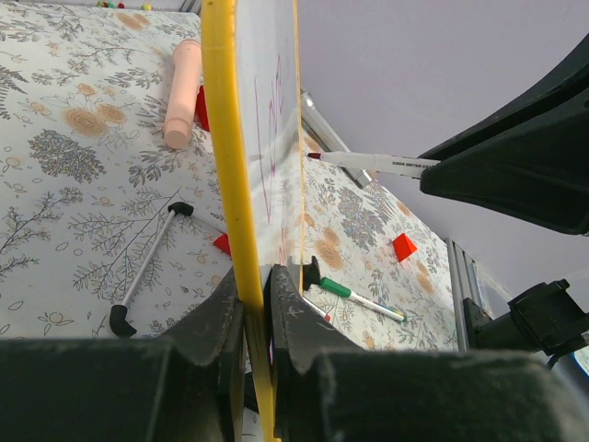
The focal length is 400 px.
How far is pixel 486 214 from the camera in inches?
33.62

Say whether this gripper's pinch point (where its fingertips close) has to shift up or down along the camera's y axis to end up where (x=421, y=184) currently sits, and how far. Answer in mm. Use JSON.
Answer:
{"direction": "up", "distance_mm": 40}

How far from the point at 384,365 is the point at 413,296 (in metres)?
0.587

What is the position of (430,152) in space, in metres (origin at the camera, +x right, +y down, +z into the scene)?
(0.073, -0.037, 0.222)

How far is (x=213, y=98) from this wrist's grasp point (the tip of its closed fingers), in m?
0.086

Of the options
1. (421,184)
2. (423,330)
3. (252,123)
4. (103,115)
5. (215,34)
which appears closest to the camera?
(215,34)

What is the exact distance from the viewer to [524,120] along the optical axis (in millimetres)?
208

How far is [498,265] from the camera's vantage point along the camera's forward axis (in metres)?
0.893

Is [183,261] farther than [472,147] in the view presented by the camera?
Yes

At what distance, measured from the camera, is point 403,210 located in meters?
0.816

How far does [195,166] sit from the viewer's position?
43.9cm

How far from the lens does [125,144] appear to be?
385mm

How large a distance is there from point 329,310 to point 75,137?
12.01 inches

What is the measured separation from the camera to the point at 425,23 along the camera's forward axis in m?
0.729

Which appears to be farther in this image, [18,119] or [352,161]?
[18,119]

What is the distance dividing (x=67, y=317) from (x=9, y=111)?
0.195 metres

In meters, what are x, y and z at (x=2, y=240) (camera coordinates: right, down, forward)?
(-0.191, 0.013, 0.242)

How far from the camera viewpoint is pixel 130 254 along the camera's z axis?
11.94 inches

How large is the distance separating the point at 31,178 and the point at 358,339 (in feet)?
1.135

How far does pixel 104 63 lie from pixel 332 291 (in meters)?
0.379

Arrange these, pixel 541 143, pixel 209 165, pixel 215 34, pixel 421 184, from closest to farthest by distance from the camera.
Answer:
pixel 215 34, pixel 541 143, pixel 421 184, pixel 209 165

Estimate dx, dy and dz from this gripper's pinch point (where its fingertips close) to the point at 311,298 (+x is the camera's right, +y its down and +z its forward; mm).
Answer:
(32, 63, 276)

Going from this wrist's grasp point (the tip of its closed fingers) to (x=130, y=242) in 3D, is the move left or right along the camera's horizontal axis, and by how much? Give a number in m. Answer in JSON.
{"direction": "left", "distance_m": 0.119}

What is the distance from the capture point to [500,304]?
2.691 feet

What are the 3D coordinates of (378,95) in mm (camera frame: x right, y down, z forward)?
(164, -248, 798)

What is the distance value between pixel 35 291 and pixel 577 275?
0.596m

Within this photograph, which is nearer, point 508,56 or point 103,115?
point 103,115
